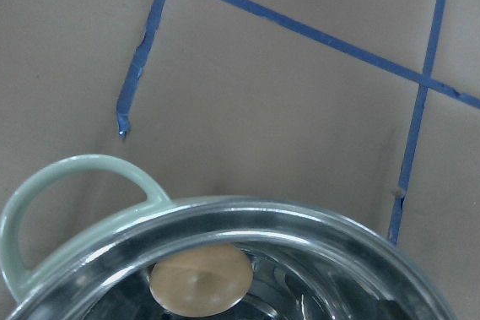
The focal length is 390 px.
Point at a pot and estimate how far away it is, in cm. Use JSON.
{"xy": [336, 305], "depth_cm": 23.5}
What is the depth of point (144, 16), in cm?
29.7
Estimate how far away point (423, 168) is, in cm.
34.6
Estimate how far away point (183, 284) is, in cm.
21.7
